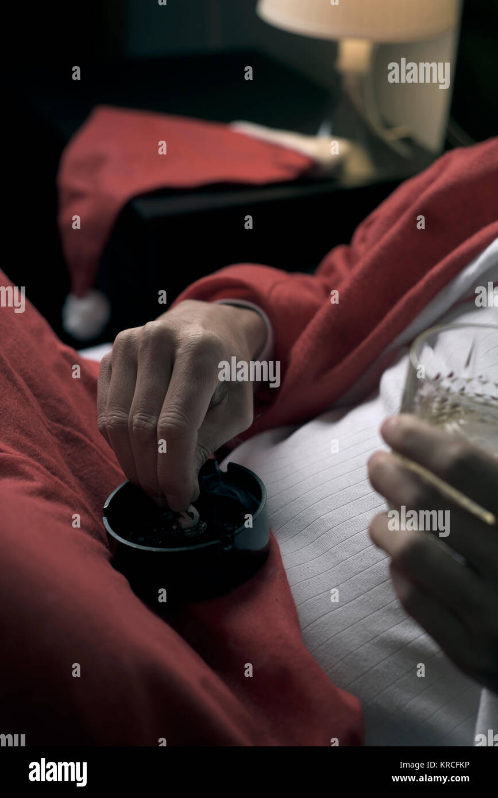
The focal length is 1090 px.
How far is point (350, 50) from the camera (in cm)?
137.2
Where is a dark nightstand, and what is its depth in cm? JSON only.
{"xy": [217, 212], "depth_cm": 125.6}
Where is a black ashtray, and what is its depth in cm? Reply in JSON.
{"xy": [196, 549], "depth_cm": 63.5}
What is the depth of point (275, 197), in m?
1.285
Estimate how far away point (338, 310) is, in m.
0.850
